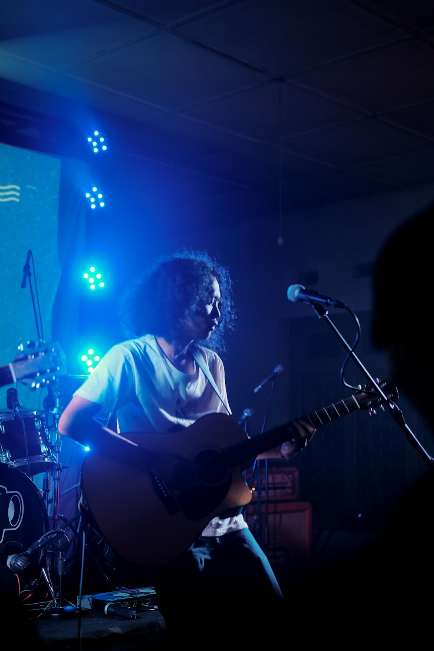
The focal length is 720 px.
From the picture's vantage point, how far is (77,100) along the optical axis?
16.2ft

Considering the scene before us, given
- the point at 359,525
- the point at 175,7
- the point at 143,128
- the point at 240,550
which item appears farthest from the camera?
the point at 359,525

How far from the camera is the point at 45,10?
12.2 ft

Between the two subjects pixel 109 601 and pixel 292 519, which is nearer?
pixel 109 601

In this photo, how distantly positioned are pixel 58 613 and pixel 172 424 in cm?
225

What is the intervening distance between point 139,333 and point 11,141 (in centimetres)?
250

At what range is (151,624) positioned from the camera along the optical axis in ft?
13.3

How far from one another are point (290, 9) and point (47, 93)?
1924 millimetres

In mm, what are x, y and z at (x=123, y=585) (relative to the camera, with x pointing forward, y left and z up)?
(5094, 662, -1839)

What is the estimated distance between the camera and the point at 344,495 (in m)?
7.04

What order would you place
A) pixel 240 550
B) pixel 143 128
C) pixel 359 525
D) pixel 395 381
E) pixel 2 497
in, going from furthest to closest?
pixel 359 525
pixel 143 128
pixel 2 497
pixel 240 550
pixel 395 381

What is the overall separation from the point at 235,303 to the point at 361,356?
1.67m

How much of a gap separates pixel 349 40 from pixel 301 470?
459 cm

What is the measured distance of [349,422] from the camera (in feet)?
23.3

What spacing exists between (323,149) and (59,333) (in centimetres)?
258

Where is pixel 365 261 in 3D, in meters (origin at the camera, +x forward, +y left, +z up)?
(7.03, -1.45, 0.63)

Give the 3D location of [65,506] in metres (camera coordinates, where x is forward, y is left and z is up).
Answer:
(5.12, 1.08, -1.29)

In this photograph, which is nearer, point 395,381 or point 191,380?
point 395,381

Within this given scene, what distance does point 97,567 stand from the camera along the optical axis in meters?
5.05

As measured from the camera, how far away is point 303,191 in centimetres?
702

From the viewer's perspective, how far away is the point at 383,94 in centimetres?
474

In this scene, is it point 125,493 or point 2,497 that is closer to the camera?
point 125,493

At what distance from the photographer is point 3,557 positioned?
4.32 m
